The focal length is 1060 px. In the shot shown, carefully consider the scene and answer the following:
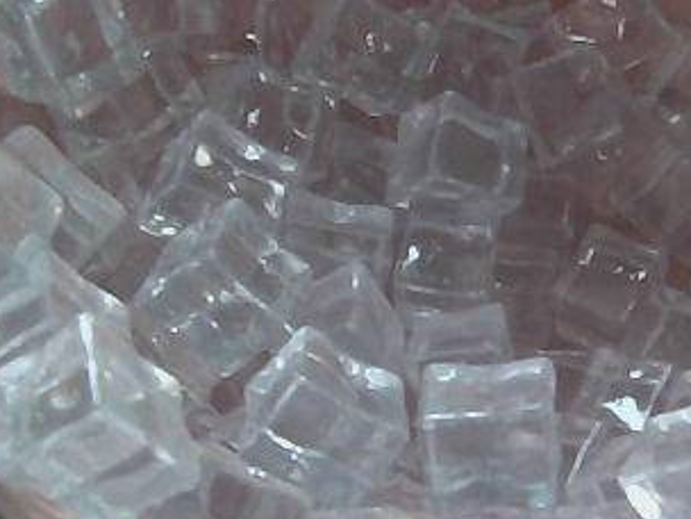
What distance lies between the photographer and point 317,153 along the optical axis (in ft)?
0.77

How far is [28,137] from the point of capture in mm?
201

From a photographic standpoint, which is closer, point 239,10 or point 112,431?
point 112,431

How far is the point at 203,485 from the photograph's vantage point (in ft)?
0.58

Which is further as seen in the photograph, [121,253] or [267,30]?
[267,30]

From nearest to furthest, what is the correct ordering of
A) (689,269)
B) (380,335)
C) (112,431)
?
(112,431)
(380,335)
(689,269)

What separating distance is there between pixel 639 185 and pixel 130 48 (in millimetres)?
114

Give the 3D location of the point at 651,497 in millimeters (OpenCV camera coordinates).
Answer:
(51, 39, 170)

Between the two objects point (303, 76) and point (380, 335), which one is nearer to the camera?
point (380, 335)

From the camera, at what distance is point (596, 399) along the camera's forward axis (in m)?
0.23

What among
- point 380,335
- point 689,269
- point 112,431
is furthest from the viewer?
point 689,269

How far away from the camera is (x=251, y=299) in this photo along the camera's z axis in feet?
0.68

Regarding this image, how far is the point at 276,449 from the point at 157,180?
0.07 meters

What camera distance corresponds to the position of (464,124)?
232 millimetres

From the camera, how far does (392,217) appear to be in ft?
0.75

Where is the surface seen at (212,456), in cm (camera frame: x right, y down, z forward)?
(-2.2, 3.3, 18.1)

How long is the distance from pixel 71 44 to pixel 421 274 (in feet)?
0.27

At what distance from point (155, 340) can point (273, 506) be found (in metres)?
0.04

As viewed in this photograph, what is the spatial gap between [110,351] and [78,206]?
4.0 centimetres

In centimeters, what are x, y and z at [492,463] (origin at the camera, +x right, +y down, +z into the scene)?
(2.7, 3.7, 19.1)

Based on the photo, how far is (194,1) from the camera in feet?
0.74

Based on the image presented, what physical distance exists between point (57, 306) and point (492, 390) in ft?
0.25

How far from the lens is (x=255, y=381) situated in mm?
200
